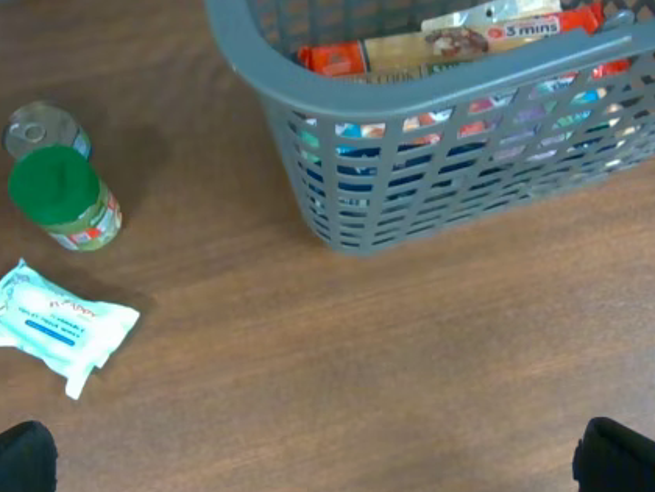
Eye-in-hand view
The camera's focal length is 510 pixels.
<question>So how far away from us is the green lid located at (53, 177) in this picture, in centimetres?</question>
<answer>About 41.8 centimetres</answer>
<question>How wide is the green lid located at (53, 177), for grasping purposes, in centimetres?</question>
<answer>About 6.5 centimetres</answer>
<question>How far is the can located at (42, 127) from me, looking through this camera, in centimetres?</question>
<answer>About 49.5 centimetres</answer>
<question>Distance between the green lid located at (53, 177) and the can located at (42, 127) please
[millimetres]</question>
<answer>About 114 millimetres</answer>
